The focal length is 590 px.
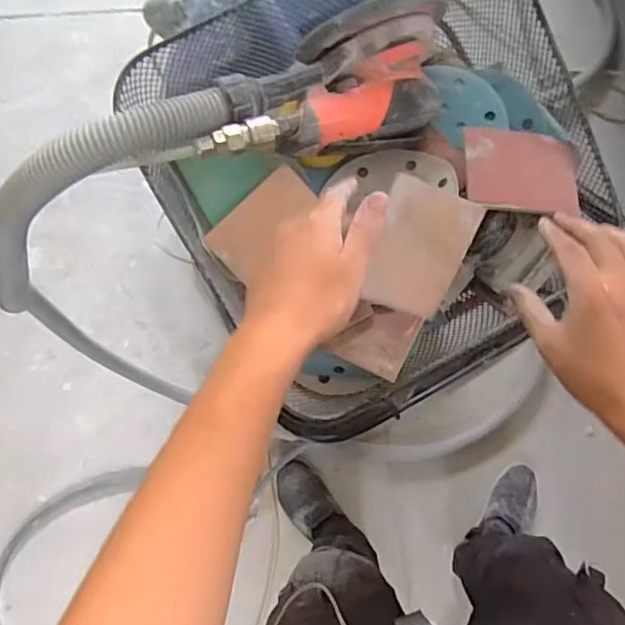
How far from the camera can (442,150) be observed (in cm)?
55.1

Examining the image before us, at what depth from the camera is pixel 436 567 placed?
1.251 m

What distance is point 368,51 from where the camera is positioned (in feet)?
1.587

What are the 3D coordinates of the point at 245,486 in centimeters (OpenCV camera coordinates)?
(-3.9, 10.2, 34.9)

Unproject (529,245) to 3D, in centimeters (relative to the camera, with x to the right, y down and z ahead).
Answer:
(19.2, -6.0, 51.8)

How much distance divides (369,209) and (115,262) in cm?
96.7

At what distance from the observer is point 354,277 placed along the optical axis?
15.45 inches

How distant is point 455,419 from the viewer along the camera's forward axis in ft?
4.131

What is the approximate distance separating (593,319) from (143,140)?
14.08 inches

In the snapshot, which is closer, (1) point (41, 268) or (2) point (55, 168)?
(2) point (55, 168)

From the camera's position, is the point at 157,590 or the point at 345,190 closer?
the point at 157,590

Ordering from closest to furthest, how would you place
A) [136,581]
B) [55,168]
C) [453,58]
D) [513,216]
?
[136,581]
[55,168]
[513,216]
[453,58]

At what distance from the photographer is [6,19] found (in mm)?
1339

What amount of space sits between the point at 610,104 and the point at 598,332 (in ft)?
4.015

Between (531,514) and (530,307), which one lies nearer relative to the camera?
(530,307)

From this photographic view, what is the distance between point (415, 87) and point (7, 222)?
36.0 centimetres

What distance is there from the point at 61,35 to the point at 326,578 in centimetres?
127.0

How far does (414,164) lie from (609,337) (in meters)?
0.236

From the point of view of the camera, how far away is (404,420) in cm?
125.8

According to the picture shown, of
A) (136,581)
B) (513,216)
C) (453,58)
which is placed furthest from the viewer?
(453,58)

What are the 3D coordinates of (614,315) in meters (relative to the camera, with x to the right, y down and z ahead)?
(0.207, 0.002, 0.400)

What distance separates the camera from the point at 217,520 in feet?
1.078

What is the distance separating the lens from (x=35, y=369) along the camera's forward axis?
1.258 m
